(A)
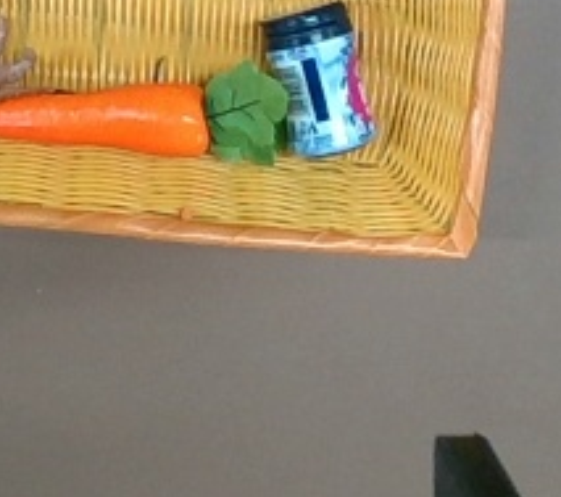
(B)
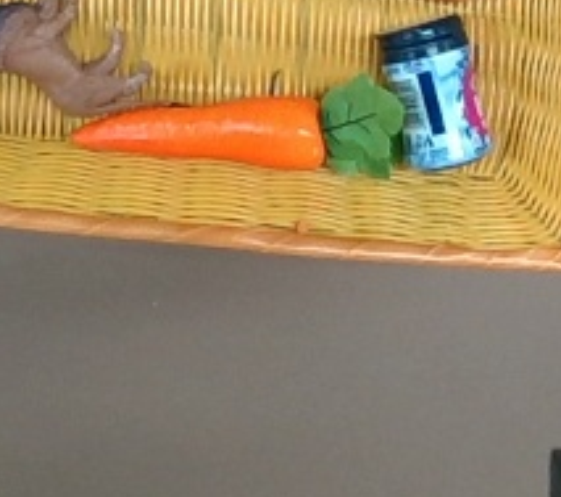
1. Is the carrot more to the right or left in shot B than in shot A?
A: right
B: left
A
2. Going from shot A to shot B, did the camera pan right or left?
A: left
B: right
A
